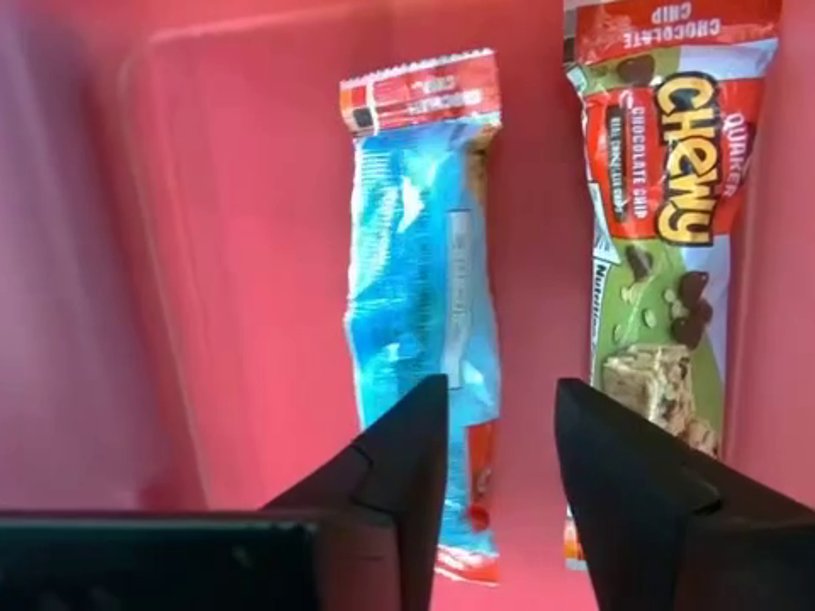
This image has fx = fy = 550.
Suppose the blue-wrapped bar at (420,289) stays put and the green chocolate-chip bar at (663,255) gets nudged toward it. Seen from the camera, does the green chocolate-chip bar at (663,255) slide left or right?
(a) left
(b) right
a
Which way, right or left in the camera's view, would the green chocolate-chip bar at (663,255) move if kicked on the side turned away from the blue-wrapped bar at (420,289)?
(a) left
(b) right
a
